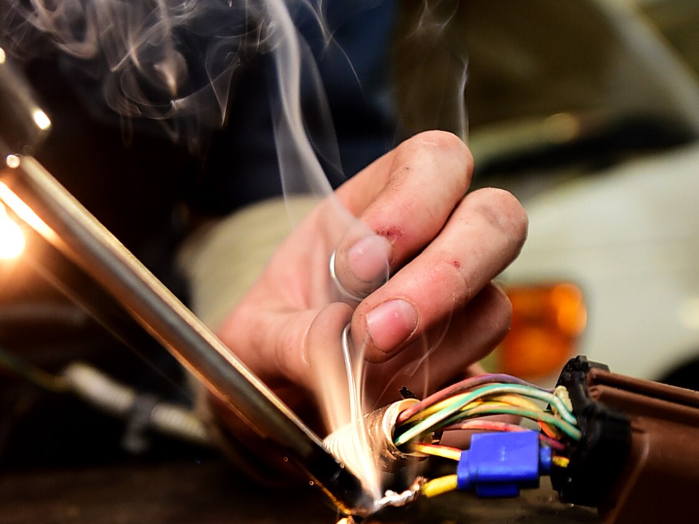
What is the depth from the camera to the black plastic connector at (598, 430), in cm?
28.0
